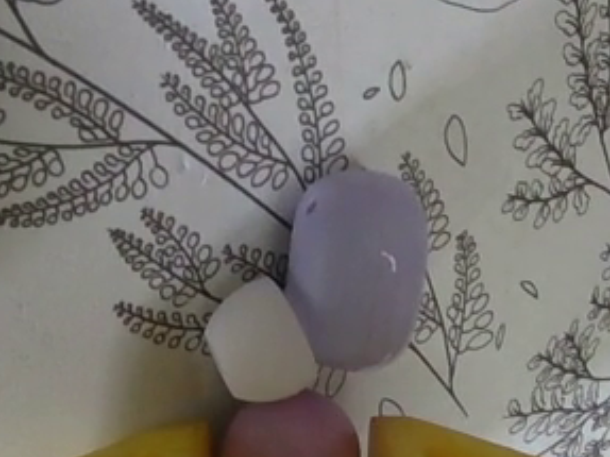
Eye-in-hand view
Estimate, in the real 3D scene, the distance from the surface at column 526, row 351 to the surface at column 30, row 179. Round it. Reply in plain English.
Somewhere around 0.08 meters.
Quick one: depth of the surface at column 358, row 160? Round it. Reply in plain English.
Close to 0.10 meters.
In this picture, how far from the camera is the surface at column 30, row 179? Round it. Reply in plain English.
The camera is 0.07 meters from the surface at column 30, row 179.
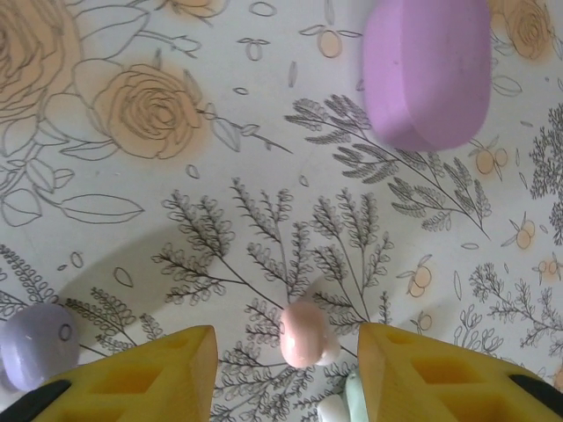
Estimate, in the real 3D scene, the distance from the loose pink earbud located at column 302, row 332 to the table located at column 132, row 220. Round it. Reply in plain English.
Somewhere around 0.06 meters.
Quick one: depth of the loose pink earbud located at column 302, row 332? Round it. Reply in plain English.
Close to 0.11 meters.
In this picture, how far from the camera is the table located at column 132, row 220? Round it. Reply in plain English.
The camera is 0.10 meters from the table located at column 132, row 220.
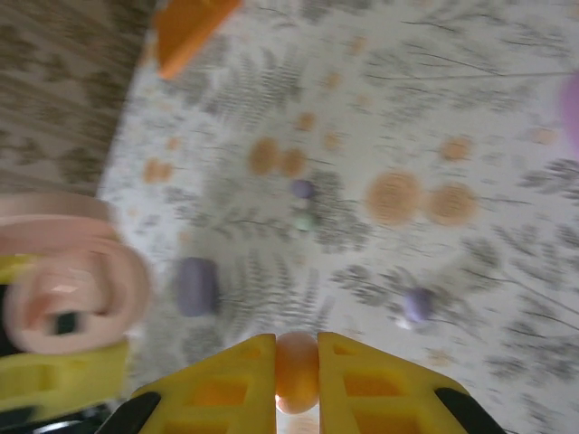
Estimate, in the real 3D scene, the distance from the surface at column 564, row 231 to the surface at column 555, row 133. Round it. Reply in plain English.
Somewhere around 0.06 meters.
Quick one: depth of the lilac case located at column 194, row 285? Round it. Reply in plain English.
Close to 0.34 meters.
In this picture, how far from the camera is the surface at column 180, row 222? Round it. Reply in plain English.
The camera is 0.42 meters from the surface at column 180, row 222.
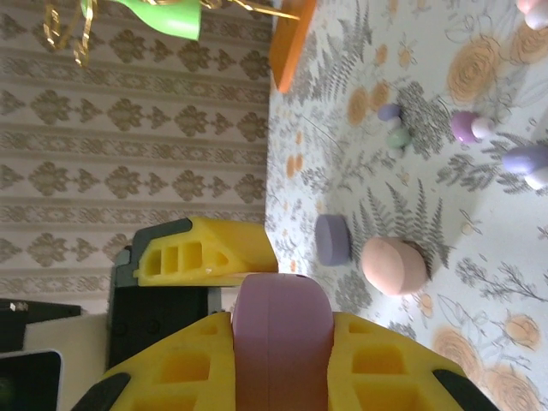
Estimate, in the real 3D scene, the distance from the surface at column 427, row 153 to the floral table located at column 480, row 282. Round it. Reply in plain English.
Somewhere around 0.10 meters.
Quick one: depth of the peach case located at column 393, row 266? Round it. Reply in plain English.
Close to 0.25 meters.
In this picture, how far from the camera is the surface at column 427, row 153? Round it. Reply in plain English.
The camera is 0.26 meters from the surface at column 427, row 153.
